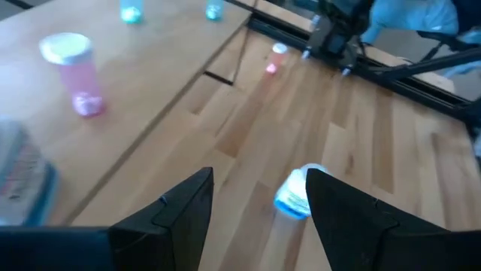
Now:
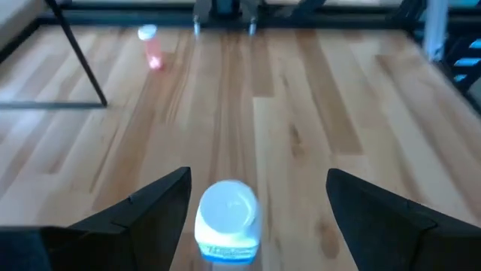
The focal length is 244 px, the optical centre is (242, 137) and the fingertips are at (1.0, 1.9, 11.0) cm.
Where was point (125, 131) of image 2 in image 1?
[241, 108]
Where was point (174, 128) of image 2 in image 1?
[273, 120]
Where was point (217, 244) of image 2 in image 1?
[295, 193]
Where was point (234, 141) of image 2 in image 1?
[309, 146]
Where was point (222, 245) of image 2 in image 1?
[297, 195]
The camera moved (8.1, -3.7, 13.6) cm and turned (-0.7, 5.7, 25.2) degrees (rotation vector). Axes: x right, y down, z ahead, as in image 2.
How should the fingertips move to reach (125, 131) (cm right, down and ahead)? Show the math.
Same point in image 1: (241, 108)
Lens distortion: small
Without the rotation = (241, 108) rotated by (0.7, -5.7, -25.2) degrees = (204, 113)
Disparity in x = 204 - 125 = 79 px
Pixels from centre = 204 - 242 = -38 px
Depth = (focal length · move right - pixels from centre · move ahead) / disparity = (244 · 8.1 - (-38) · 13.6) / 79 = (1976.4 - (-516.8)) / 79 = 2493.2 / 79 = 31.6 cm
Right of the camera = (x - centre x) · depth / focal length = (125 - 242) · 31.6 / 244 = -15.2 cm
Down from the camera = (y - centre y) · depth / focal length = (131 - 137) · 31.6 / 244 = -0.8 cm
Offset = (right, down, depth) - fingertips = (-15.2, -0.8, 31.6) - (1.0, 1.9, 11.0) = (-16.2, -2.7, 20.6) cm
Between the fingers? no
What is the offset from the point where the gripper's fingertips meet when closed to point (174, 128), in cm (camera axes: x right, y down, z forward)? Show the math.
Same point in image 1: (273, 120)
Lens distortion: small
Without the rotation = (273, 120) rotated by (0.7, -5.7, -25.2) degrees = (239, 111)
Disparity in x = 239 - 174 = 65 px
Pixels from centre = 239 - 242 = -3 px
Depth = (focal length · move right - pixels from centre · move ahead) / disparity = (244 · 8.1 - (-3) · 13.6) / 65 = (1976.4 - (-40.8)) / 65 = 2017.2 / 65 = 31.0 cm
Right of the camera = (x - centre x) · depth / focal length = (174 - 242) · 31.0 / 244 = -8.6 cm
Down from the camera = (y - centre y) · depth / focal length = (128 - 137) · 31.0 / 244 = -1.1 cm
Offset = (right, down, depth) - fingertips = (-8.6, -1.1, 31.0) - (1.0, 1.9, 11.0) = (-9.6, -3.0, 20.0) cm
Between the fingers? no
